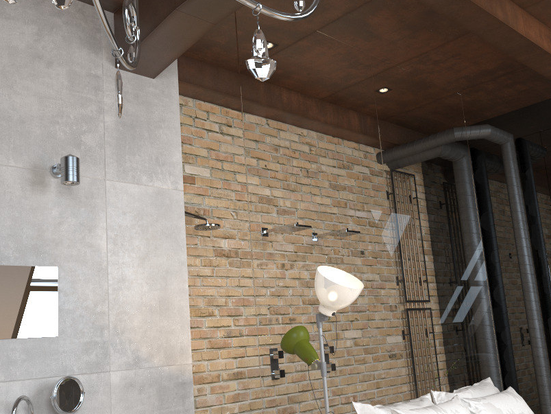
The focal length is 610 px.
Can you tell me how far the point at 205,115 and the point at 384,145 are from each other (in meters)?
1.44

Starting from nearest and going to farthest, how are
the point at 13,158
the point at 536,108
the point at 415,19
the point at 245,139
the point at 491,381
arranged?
the point at 13,158 → the point at 245,139 → the point at 415,19 → the point at 491,381 → the point at 536,108

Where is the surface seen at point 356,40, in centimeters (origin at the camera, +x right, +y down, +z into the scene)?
(61, -124, 460)

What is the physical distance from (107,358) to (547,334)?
4369 millimetres

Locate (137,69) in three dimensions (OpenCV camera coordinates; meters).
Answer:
(-0.89, -0.89, 3.94)

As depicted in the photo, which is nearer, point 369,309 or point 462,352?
point 369,309

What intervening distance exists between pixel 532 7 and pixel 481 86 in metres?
1.38

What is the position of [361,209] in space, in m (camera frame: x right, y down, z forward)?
(0.61, 0.02, 4.34)

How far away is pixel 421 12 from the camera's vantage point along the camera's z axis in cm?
429

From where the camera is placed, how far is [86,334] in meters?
3.37

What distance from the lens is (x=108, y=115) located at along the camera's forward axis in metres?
3.78

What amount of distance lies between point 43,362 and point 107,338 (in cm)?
39

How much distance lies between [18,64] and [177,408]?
2.22 metres

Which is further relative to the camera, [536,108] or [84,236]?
[536,108]

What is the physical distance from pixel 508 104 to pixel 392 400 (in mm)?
3473

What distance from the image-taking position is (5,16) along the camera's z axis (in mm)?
3444

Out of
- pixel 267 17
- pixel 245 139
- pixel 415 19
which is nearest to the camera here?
pixel 245 139

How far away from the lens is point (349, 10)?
4.18 metres

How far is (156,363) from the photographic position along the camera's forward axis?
3.64 metres

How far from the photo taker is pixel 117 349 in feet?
11.4

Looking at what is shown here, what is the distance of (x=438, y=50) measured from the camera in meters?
4.88

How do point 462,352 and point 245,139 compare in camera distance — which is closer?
point 245,139

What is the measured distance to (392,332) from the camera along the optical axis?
14.1ft
